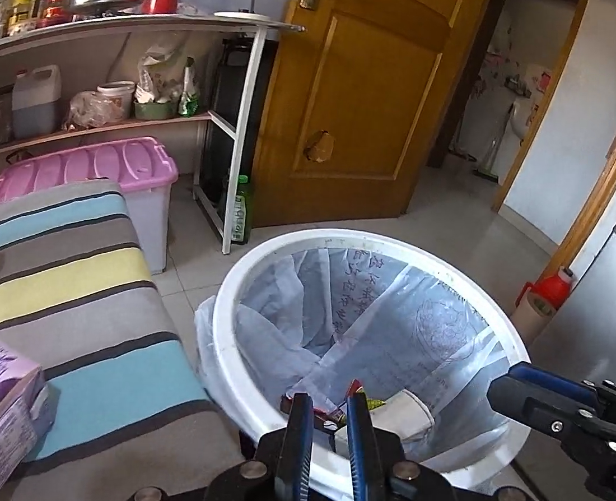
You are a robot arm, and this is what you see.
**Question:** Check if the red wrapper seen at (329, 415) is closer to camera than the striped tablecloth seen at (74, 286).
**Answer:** no

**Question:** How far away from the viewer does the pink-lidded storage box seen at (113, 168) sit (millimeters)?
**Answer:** That's 792 millimeters.

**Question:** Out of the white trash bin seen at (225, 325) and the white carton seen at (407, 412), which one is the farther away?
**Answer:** It would be the white carton.

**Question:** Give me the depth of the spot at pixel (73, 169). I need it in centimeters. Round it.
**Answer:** That's 76 centimeters.

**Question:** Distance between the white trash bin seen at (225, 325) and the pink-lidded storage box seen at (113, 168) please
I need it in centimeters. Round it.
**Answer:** 80 centimeters

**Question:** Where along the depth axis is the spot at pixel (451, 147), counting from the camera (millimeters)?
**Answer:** Around 2855 millimeters.

